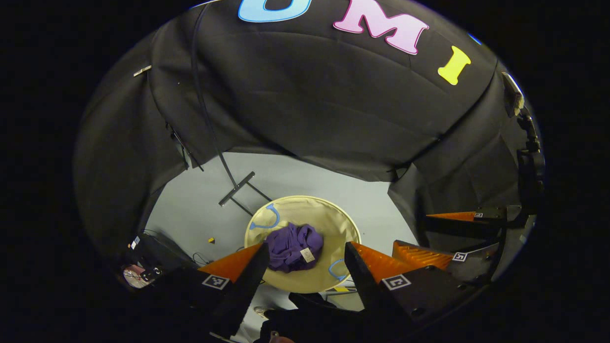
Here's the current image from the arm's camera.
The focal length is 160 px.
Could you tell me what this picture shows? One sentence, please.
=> A gripper's wide-angle camera looks down at a round cream-coloured container with crumpled purple fabric in it, in a space surrounded by black cloth with colourful letters on it.
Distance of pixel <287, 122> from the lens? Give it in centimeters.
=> 80.8
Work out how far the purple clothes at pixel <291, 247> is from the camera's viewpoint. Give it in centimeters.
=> 56.6
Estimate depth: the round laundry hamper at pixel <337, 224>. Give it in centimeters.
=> 52.6
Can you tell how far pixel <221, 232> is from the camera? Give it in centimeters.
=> 72.6
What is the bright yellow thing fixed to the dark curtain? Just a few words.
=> a letter I
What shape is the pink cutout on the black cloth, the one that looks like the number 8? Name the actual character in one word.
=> M
